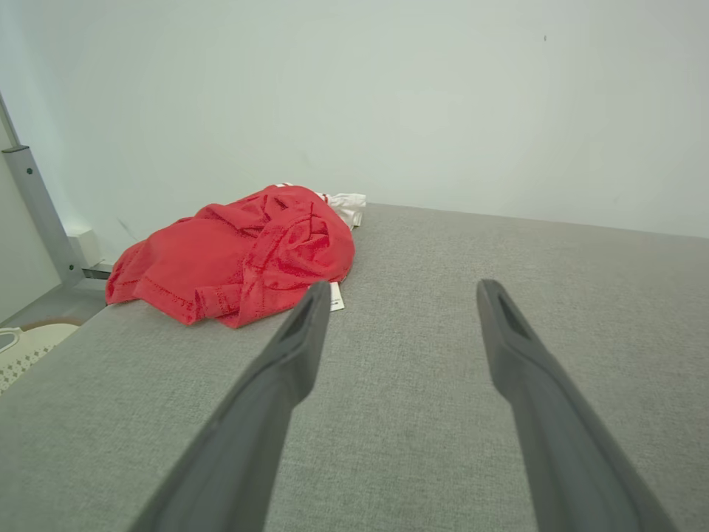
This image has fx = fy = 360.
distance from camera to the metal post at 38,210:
81 cm
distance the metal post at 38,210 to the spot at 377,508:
95 cm
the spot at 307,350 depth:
8 cm
